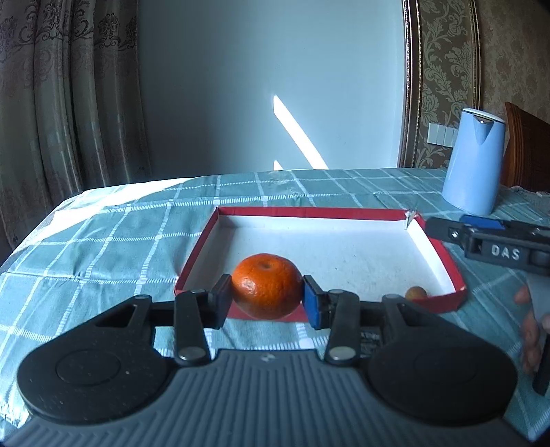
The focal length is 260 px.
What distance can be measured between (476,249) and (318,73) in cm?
104.1

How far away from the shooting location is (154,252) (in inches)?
13.30

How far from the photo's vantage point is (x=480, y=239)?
0.133 m

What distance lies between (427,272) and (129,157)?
1.261 meters

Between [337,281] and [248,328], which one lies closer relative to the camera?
[248,328]

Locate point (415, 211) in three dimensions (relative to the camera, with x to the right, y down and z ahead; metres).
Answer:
(0.241, -0.009, 0.369)

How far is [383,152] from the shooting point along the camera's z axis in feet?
3.481

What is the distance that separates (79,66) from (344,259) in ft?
3.418

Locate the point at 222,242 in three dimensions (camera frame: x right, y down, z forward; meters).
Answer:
(-0.064, 0.036, 0.359)

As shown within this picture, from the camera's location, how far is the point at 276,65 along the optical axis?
0.965m

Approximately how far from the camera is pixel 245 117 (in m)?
1.088

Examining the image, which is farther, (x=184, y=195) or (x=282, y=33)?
(x=282, y=33)

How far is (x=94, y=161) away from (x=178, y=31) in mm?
708

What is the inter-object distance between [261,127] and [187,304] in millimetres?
1103

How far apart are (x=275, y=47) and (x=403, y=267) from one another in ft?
3.348

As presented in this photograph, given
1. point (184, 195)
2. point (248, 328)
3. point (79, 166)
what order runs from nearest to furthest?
point (248, 328) < point (184, 195) < point (79, 166)

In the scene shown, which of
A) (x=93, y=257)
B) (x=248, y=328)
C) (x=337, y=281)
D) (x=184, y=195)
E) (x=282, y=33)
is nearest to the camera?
(x=248, y=328)

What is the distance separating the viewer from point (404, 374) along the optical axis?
0.047 meters

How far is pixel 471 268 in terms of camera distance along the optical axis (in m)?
0.288

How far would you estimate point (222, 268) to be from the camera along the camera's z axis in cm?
31.1

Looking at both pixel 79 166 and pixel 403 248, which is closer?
pixel 403 248

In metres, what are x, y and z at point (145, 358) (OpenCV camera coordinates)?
(-0.032, 0.037, 0.054)

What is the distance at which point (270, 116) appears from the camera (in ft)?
3.526
